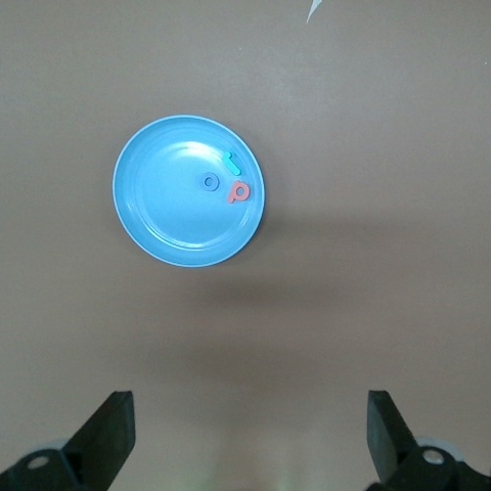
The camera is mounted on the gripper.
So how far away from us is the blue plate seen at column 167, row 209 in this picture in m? 0.538 m
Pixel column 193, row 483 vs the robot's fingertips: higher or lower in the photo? lower
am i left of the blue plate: no
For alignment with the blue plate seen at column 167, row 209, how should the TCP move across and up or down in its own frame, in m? 0.140 m to the left, 0.084 m up
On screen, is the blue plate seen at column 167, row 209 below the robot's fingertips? no
